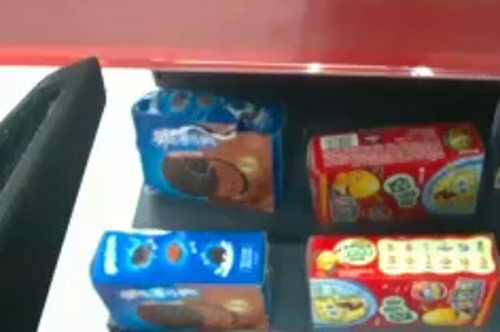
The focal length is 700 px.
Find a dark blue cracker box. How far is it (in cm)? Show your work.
Location: (176, 280)
Edges: (92, 281), (265, 281)
Apparent size = 265 − 92 = 173 px
True size ≈ 12.9 cm
Distance = focal length × true size ÷ apparent size = 700 × 12.9 ÷ 173 = 52.2 cm
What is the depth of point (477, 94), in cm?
60.1
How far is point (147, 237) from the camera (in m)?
0.526
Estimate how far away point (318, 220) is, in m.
0.609
